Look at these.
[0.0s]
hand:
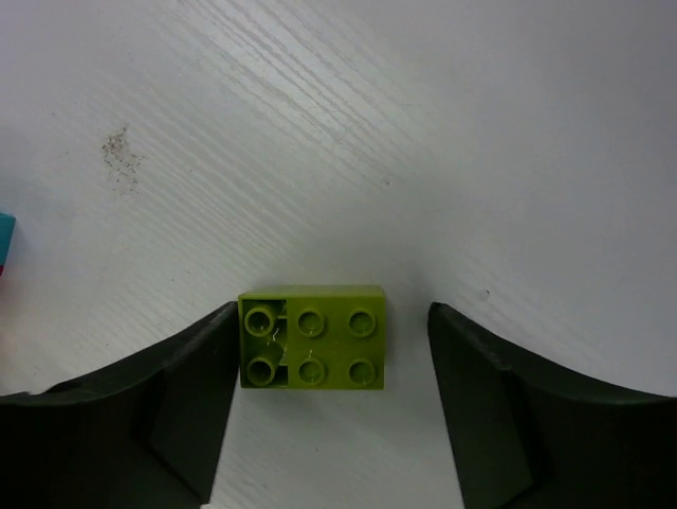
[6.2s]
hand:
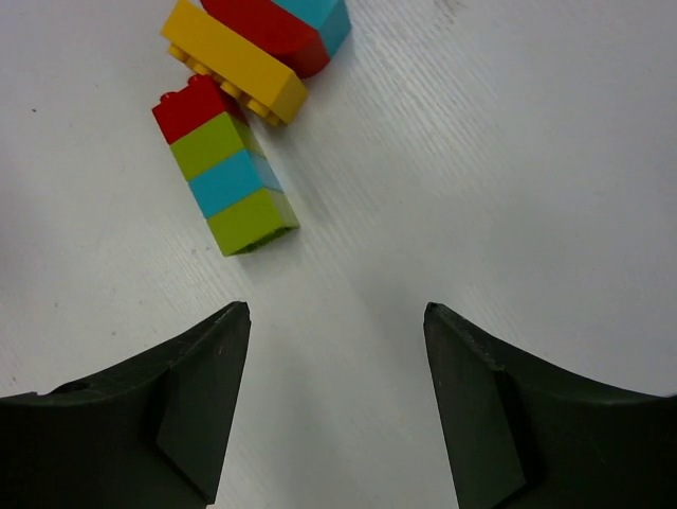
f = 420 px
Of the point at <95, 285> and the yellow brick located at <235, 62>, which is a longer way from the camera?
The point at <95, 285>.
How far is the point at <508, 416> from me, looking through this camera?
~75 millimeters.
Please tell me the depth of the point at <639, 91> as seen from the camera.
~185 millimeters.
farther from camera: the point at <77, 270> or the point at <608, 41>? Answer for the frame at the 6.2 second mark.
The point at <77, 270>.
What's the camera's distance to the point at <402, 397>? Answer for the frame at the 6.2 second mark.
~208 millimeters.
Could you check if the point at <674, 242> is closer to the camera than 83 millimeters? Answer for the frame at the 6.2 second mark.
Nope.
